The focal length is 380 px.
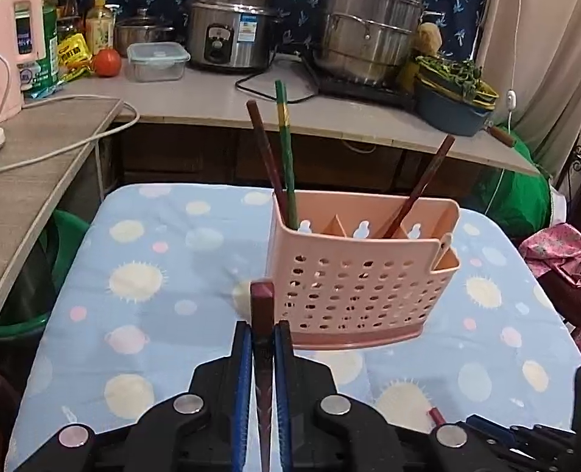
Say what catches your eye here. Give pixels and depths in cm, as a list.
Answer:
- pink perforated utensil basket [362,271]: 30.9 cm
- dark maroon chopstick [262,326]: 11.1 cm
- rice cooker [231,31]: 84.5 cm
- blue spotted tablecloth [152,326]: 35.6 cm
- steel pot [368,22]: 79.6 cm

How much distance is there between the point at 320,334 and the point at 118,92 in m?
0.708

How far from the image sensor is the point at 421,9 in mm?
820

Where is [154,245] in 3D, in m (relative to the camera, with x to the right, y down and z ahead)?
(-0.170, 0.012, 0.450)

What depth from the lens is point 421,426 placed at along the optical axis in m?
0.313

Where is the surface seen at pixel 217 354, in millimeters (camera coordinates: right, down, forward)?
(-70, 116, 346)

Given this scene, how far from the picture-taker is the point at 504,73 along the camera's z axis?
108.5cm

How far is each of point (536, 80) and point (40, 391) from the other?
164.5 centimetres

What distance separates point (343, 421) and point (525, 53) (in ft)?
4.865

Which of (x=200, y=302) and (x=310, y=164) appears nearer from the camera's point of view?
(x=200, y=302)

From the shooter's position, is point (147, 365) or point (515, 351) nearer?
point (147, 365)

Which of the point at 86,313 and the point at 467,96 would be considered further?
the point at 467,96

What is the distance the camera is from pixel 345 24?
0.819 meters

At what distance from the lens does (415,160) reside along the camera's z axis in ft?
3.161

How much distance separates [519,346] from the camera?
406 millimetres

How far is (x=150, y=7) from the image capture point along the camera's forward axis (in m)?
1.026

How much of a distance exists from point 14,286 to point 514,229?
1.344 meters

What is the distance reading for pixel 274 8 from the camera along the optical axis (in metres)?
0.896
